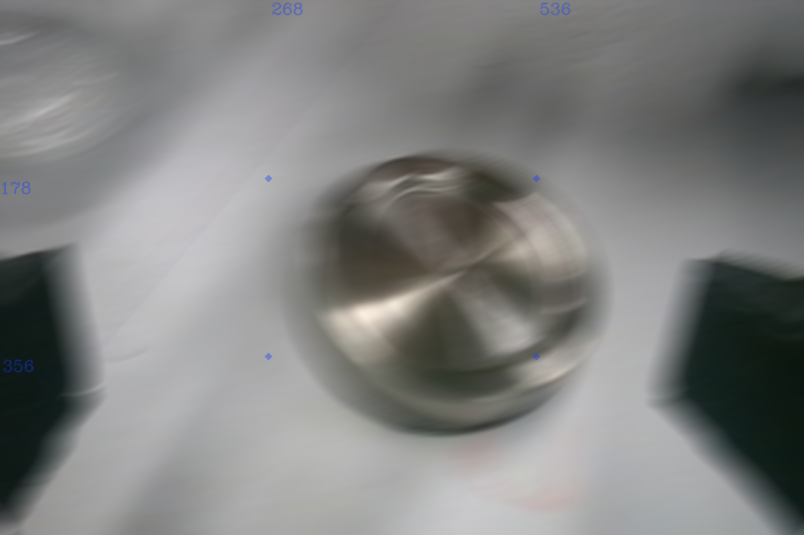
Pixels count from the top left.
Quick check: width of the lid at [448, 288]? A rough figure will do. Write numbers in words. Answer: Seven centimetres
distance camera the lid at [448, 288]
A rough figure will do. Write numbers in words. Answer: Fifteen centimetres
